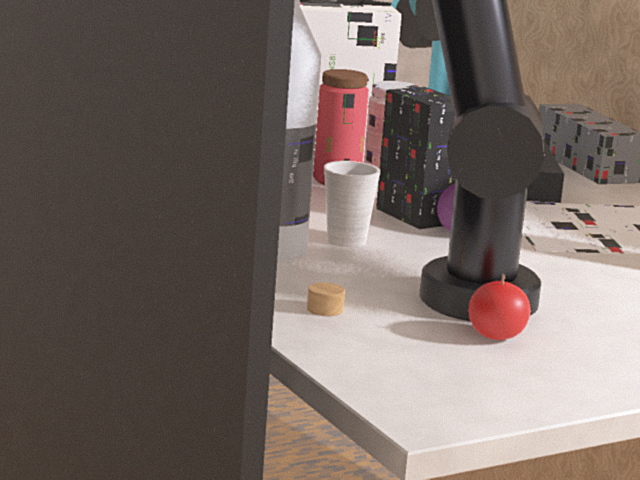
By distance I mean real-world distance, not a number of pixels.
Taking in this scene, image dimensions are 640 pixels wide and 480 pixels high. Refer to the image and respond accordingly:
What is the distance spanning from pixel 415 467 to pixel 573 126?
103.5cm

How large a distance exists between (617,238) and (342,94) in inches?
15.88

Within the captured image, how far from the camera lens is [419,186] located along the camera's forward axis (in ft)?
6.226

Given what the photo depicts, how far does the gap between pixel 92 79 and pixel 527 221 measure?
0.751 m

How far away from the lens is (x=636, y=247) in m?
1.903

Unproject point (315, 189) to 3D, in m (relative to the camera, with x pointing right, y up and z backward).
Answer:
(-0.006, 0.067, -2.048)

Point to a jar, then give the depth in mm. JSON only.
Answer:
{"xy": [340, 119], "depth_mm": 2031}

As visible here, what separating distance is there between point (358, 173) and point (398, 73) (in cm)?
373.2

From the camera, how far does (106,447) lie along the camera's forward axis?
4.800 ft

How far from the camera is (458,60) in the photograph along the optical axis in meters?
1.561

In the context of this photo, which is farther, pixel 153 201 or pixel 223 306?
pixel 153 201

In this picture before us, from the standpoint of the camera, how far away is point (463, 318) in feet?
5.281

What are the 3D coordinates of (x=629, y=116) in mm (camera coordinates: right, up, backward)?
(470, 187, -2330)

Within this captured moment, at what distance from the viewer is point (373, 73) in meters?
2.224

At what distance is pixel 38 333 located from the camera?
5.281ft

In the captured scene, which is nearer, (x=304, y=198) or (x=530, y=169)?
(x=530, y=169)

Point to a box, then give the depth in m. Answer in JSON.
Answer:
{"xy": [591, 143], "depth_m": 2.189}

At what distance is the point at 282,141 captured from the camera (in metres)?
1.132

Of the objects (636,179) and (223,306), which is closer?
(223,306)
